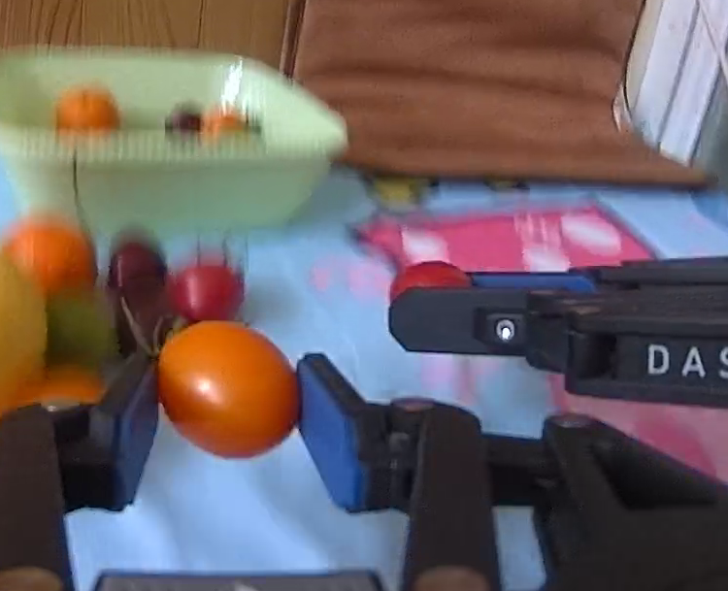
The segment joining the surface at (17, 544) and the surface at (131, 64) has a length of 41 centimeters.
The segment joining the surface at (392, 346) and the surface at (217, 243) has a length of 10 centimeters.
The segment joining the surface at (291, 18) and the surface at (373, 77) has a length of 8 centimeters.
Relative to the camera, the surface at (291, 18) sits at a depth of 52 centimeters.
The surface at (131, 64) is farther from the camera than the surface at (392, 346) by 13 centimeters.
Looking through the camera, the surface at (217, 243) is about 33 centimeters away.
